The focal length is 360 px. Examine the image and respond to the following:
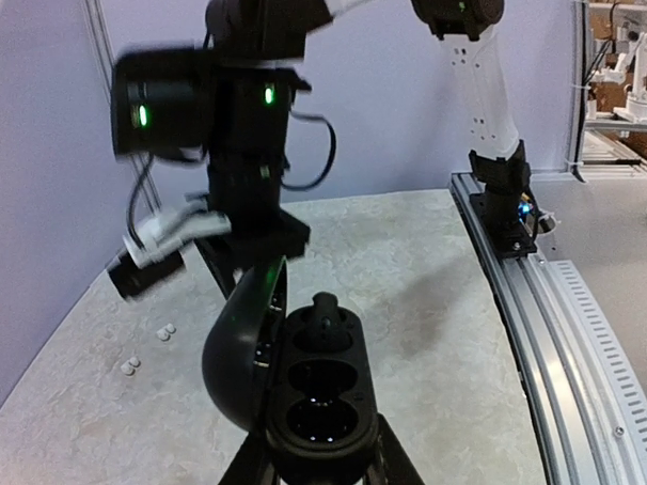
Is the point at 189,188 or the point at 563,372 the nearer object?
the point at 563,372

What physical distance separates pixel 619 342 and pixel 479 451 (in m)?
0.227

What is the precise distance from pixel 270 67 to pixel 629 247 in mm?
601

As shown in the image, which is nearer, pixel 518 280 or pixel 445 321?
pixel 445 321

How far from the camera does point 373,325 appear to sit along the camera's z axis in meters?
0.435

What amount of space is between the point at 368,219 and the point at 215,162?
0.441 m

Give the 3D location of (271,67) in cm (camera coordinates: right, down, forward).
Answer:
(-3.3, -11.3, 21.6)

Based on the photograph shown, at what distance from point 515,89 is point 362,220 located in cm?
42.2

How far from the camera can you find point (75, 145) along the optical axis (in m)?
0.610

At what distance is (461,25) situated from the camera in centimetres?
33.1

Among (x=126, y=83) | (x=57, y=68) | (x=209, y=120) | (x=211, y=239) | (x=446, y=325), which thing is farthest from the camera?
(x=57, y=68)

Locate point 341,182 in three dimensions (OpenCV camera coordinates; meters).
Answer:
(0.039, -0.133, 0.796)

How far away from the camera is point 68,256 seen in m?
0.587

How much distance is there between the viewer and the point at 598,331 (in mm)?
343

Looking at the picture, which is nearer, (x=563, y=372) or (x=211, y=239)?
(x=211, y=239)

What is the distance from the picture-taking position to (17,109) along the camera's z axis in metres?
0.455

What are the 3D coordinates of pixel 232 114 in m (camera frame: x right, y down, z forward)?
(-0.059, -0.083, 0.222)

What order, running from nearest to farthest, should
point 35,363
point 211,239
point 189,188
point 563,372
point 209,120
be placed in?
1. point 209,120
2. point 211,239
3. point 563,372
4. point 35,363
5. point 189,188

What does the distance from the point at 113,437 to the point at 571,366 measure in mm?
521

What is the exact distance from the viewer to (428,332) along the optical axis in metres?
0.407

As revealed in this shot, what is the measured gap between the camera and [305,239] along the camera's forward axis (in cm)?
27.3

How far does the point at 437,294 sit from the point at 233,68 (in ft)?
1.220

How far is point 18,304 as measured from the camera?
1.495 feet
